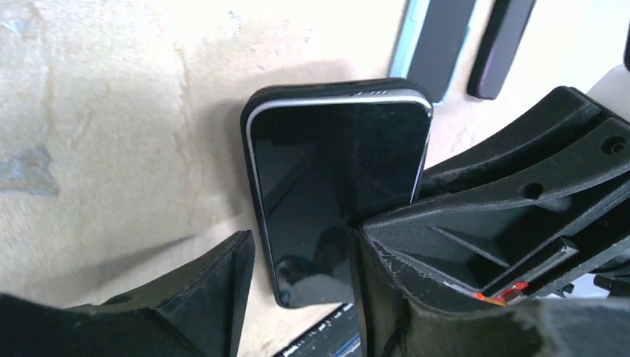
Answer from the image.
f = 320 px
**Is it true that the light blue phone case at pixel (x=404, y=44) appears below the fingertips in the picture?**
no

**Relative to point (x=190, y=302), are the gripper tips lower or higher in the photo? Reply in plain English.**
The gripper tips are higher in the photo.

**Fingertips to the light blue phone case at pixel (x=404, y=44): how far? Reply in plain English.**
roughly 13.4 cm

